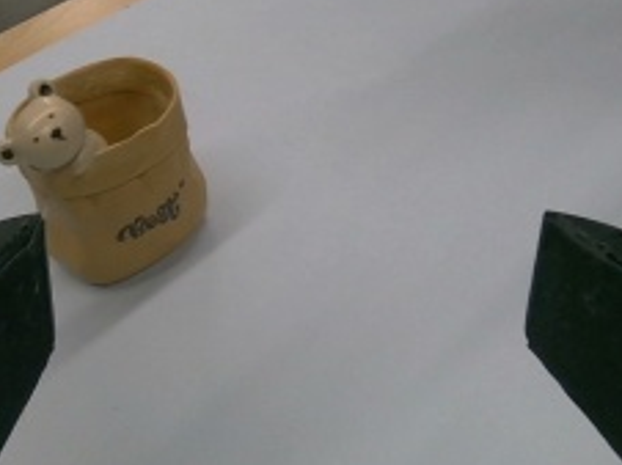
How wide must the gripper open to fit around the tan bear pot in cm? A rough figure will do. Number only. 7
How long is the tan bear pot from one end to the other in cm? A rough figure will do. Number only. 10
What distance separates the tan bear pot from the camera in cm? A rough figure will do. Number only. 25
